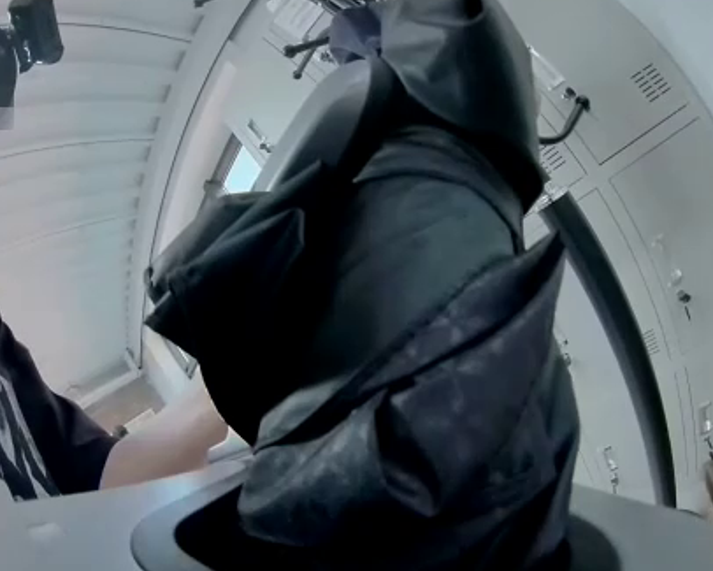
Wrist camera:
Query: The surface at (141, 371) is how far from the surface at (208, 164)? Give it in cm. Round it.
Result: The estimated distance from the surface at (141, 371) to the surface at (208, 164) is 327 cm.
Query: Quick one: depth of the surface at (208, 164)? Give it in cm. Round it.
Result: The estimated depth of the surface at (208, 164) from the camera is 183 cm.
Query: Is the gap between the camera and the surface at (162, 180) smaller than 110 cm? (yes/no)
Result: no
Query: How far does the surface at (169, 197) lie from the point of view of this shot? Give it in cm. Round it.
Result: The camera is separated from the surface at (169, 197) by 182 cm.
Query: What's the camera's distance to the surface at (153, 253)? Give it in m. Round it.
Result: Along the camera's viewing axis, the surface at (153, 253) is 2.16 m out.
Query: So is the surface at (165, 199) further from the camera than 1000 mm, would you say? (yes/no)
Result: yes
